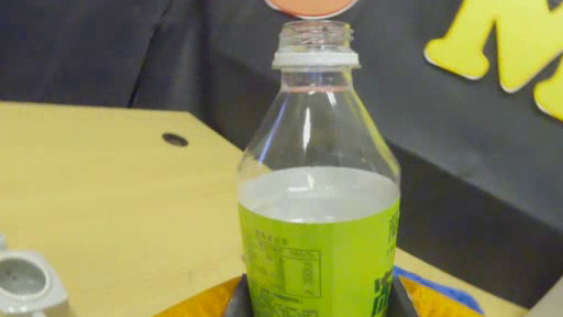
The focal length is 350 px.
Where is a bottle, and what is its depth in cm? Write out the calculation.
Pixel: (318, 171)
Opposite edges: (240, 219), (397, 219)
Size in pixels = 397 - 240 = 157 px
Actual size ≈ 5.2 cm
Depth = focal length × actual size / size in pixels = 350 × 5.2 / 157 = 11.6 cm
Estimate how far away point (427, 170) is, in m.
0.556
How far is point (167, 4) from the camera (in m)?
0.943
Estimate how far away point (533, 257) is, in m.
0.457
